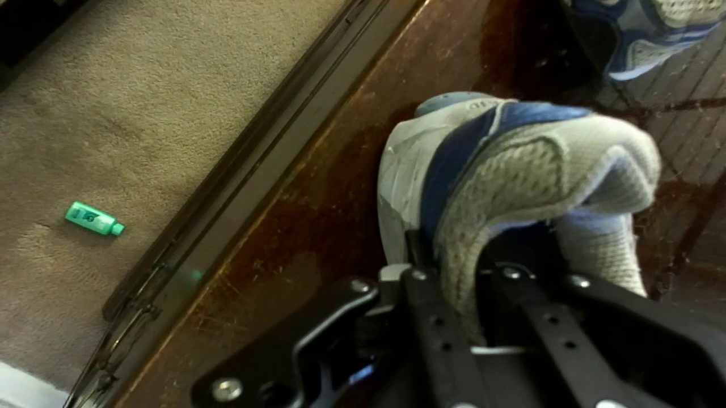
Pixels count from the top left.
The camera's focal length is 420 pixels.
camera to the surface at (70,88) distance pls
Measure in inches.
approximately 31.4 in
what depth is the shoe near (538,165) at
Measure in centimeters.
approximately 11.9 cm
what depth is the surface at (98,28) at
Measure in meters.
approximately 0.803 m
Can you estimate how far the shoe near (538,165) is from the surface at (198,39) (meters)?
approximately 0.920 m
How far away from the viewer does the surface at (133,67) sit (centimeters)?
approximately 83.3 cm
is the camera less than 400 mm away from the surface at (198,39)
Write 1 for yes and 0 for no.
0
